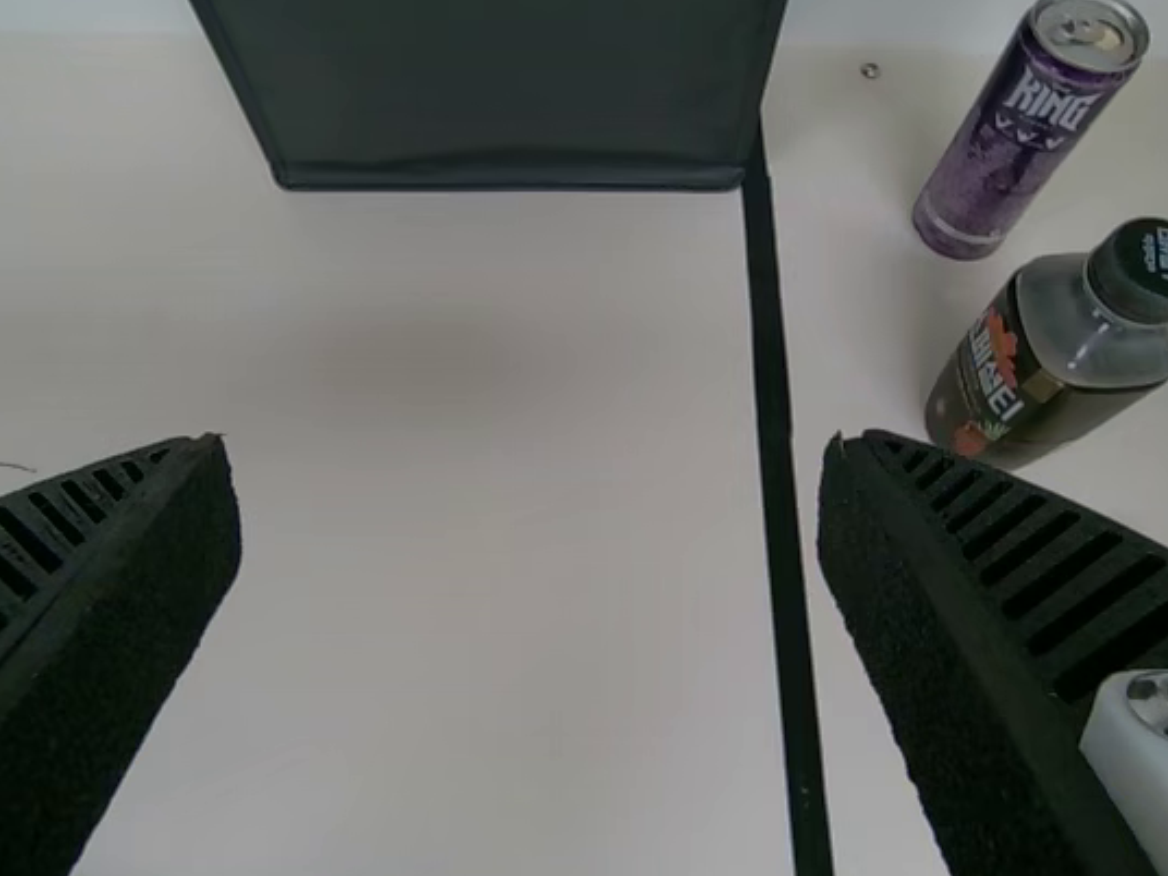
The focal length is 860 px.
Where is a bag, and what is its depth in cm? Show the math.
Pixel: (521, 77)
Edges: (208, 35), (776, 35)
Span in pixels = 776 - 208 = 568 px
Real span ≈ 28.5 cm
Depth = focal length × real span / span in pixels = 860 × 28.5 / 568 = 43.2 cm
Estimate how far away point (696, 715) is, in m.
0.407
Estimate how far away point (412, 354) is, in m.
0.485
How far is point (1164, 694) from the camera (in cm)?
6.1
